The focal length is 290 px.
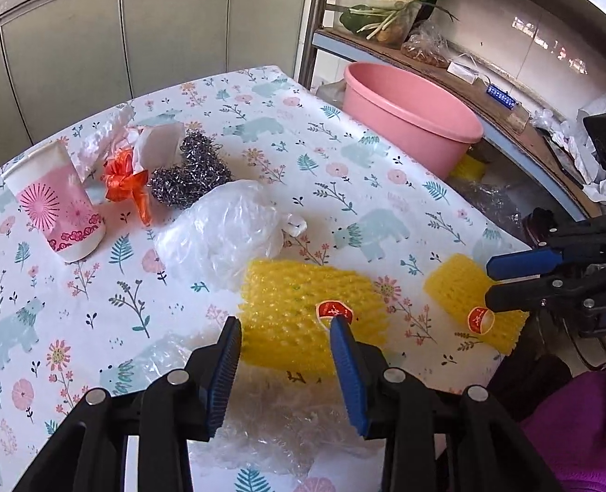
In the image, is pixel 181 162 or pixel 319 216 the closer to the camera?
pixel 181 162

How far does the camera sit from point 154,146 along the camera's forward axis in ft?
0.53

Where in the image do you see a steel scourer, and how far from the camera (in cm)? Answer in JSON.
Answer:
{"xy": [190, 174], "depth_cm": 17.2}

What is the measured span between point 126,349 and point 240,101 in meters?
0.30

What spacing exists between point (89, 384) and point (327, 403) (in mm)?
134

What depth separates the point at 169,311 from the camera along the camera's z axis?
5.97 inches

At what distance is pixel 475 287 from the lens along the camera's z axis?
0.17m

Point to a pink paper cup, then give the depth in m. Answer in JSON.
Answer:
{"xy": [58, 211], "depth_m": 0.129}

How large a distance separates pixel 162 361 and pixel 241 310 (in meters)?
0.06

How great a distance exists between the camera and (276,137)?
275 mm

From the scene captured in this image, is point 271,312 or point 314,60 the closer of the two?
point 271,312

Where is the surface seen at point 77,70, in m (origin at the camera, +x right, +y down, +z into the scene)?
(-0.683, -0.553, 0.539)

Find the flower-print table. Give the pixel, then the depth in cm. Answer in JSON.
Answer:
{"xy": [58, 322], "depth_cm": 12.7}

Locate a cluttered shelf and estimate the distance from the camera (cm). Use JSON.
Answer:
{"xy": [497, 100], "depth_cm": 47.4}

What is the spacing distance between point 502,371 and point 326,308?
14.6 cm

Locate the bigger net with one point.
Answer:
[303, 304]

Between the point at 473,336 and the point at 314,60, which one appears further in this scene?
the point at 314,60

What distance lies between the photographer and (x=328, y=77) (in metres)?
1.09

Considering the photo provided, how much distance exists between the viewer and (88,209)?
0.14 meters

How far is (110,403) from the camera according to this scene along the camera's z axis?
0.194ft

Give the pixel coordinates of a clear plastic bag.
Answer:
[229, 230]

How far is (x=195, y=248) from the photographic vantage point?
0.428 ft

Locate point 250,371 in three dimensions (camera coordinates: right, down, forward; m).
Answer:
(-0.027, 0.066, 0.137)
